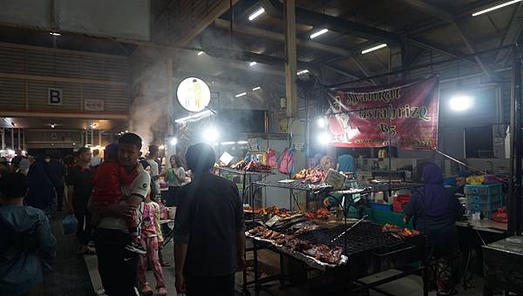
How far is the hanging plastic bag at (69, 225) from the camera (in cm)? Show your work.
Opposite edges: (70, 214), (69, 234)
True size ≈ 33.3 cm
Size in pixels = sqrt((70 - 69)^2 + (234 - 214)^2) = 20 px
Focal length ≈ 330 px
Distance = focal length * true size / size in pixels = 330 * 33.3 / 20 = 549.4 cm
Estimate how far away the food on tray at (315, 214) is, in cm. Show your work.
Opposite edges: (304, 214), (331, 213)
True size ≈ 42.5 cm
Size in pixels = sqrt((331 - 304)^2 + (214 - 213)^2) = 27 px
Distance = focal length * true size / size in pixels = 330 * 42.5 / 27 = 519.4 cm
